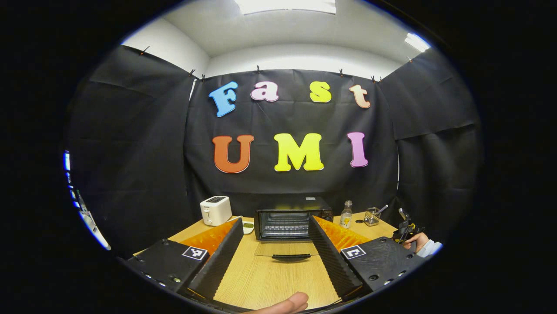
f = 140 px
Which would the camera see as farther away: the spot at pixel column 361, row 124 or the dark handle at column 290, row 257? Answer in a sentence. Of the spot at pixel column 361, row 124 and the dark handle at column 290, row 257, the camera is farther from the spot at pixel column 361, row 124.
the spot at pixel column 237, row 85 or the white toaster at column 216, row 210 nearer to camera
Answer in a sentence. Between the spot at pixel column 237, row 85 and the white toaster at column 216, row 210, the one that comes first in depth is the white toaster at column 216, row 210.
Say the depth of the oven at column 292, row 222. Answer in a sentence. The camera is separated from the oven at column 292, row 222 by 654 millimetres.
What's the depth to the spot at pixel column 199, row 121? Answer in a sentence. The spot at pixel column 199, row 121 sits 917 millimetres from the camera.
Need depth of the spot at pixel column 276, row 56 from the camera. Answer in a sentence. Looking through the camera, the spot at pixel column 276, row 56 is about 1057 millimetres away.
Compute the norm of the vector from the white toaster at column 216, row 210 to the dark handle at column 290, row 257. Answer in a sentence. The direct distance between the white toaster at column 216, row 210 and the dark handle at column 290, row 257 works out to 446 millimetres.
